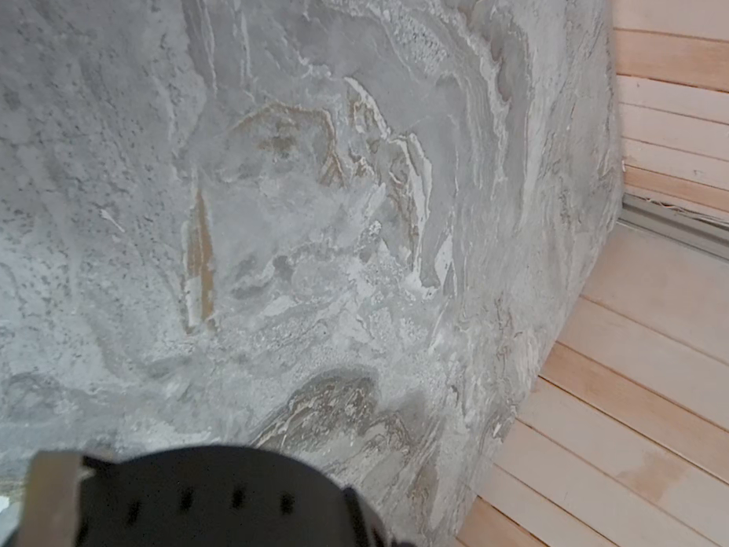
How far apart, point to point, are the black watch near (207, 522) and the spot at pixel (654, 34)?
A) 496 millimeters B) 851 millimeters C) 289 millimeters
A)
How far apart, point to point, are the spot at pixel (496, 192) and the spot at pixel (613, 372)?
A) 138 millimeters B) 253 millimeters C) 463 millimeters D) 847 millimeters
C)
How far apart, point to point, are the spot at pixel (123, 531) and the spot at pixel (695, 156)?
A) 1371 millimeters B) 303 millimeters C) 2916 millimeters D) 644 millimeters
D)
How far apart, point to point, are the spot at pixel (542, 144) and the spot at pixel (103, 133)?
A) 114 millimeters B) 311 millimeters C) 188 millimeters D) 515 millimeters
B)
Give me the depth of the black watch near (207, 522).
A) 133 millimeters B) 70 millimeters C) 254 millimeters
B)
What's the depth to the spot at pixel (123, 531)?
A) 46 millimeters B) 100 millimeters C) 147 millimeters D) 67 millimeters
D)
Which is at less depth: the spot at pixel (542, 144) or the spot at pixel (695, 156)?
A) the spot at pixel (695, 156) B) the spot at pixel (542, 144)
B)
